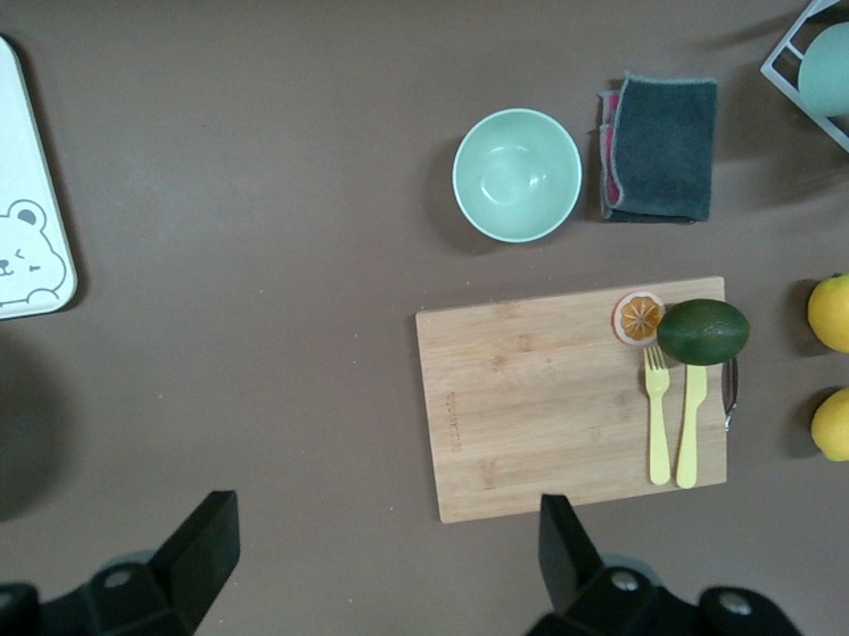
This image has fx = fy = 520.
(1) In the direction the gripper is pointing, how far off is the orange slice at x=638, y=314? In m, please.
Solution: 0.373 m
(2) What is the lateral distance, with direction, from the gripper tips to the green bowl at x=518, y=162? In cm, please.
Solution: right by 10.3 cm
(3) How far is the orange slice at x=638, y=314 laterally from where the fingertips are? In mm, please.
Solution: right by 234 mm
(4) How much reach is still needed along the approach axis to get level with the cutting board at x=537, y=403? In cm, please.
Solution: 37.7 cm
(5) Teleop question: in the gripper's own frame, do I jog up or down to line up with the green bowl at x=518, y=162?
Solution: up
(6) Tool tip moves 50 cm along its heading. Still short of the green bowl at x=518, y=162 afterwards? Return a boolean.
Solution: false
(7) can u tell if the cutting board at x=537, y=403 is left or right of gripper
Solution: right
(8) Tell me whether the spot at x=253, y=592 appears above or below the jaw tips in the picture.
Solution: below
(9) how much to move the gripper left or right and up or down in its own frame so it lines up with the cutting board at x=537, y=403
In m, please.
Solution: right by 0.132 m, down by 0.074 m
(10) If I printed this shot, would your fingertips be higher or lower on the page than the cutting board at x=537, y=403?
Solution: lower
